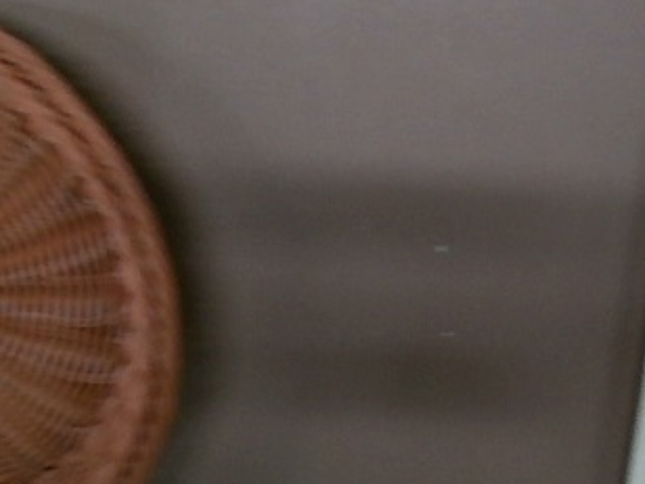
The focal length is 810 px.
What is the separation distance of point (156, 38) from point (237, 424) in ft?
0.632

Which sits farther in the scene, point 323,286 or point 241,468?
point 241,468

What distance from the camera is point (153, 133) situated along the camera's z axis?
1.287ft

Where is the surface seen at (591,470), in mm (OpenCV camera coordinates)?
(139, 118, 402)

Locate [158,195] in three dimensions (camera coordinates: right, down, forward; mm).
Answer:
(-77, -22, 399)

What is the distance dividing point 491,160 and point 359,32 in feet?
0.275

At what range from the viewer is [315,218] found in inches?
15.43

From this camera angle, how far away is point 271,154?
388 mm

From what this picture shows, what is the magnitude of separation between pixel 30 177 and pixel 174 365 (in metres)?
0.114

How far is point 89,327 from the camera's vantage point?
0.403 metres

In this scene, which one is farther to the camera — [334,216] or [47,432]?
[47,432]

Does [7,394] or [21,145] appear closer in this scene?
[21,145]

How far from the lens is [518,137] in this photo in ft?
1.218

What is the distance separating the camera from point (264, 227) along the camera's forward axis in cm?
39.6

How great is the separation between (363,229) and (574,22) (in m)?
0.135

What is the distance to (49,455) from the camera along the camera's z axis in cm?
42.0

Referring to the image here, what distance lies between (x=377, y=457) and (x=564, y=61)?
216 mm

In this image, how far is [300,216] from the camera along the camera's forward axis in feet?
1.287

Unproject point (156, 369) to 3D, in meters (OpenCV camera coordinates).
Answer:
(-0.070, 0.055, 0.355)

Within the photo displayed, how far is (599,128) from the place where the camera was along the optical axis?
0.365 metres

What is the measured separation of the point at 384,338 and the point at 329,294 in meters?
0.035
